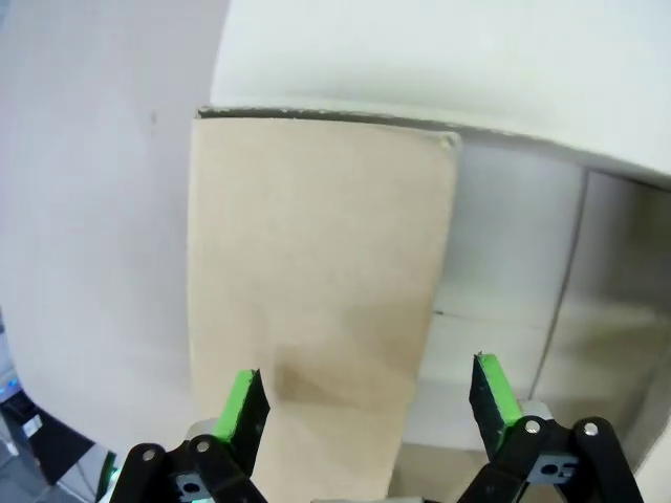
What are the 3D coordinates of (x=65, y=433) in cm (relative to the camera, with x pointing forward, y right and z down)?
(141.2, -135.0, 88.1)

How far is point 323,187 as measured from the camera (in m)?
0.129

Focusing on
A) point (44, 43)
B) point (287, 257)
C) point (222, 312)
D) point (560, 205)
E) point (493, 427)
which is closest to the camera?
point (493, 427)

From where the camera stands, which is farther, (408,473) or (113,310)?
(113,310)

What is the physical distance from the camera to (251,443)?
0.114 m

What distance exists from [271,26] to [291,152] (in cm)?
7.5

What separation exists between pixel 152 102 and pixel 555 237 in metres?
0.327

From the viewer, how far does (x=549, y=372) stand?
261mm

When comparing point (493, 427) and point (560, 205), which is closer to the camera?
point (493, 427)

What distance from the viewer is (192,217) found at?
0.567 feet

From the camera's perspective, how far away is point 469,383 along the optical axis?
0.277m

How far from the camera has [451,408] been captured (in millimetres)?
285

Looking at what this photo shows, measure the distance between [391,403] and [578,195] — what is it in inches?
7.92

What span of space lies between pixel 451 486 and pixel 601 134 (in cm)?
26.2

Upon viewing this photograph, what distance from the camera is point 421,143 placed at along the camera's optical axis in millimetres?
107

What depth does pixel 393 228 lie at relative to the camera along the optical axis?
11.8cm

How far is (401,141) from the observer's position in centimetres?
11.0

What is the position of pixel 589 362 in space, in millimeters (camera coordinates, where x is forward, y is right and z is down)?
(252, 206, 85)

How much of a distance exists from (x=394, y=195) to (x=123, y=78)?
0.289 metres

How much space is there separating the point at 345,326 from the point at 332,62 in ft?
0.365

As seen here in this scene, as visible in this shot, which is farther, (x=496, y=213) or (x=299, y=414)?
(x=496, y=213)

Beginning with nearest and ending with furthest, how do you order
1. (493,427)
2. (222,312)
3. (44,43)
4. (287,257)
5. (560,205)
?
(493,427) → (287,257) → (222,312) → (560,205) → (44,43)

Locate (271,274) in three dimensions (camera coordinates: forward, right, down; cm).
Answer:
(15.1, -2.6, 0.7)
